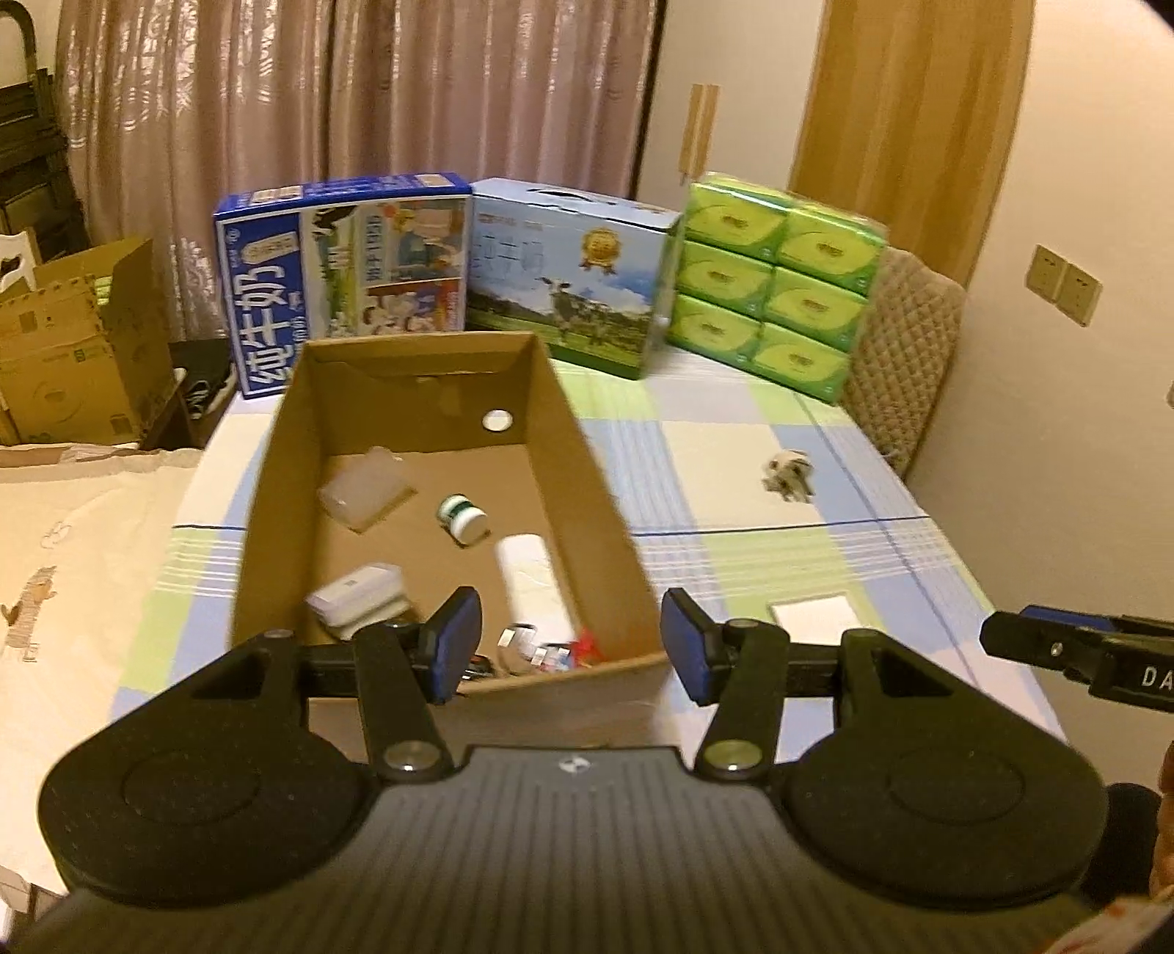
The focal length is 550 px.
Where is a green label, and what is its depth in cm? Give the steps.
Position in the image: (463, 517)
Edge pixels: (446, 499), (480, 540)
Size in the image = sqrt((480 - 446)^2 + (540 - 499)^2) = 53 px
Physical size ≈ 4.4 cm
Distance = focal length * physical size / size in the image = 550 * 4.4 / 53 = 45.7 cm
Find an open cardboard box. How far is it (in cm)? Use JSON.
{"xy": [580, 470], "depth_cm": 37.9}
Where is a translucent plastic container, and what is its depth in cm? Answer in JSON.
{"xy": [364, 488], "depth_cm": 44.5}
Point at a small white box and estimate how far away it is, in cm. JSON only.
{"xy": [356, 599], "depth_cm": 32.8}
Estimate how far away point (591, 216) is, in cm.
57.9
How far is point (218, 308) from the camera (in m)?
1.441
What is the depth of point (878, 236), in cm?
56.3
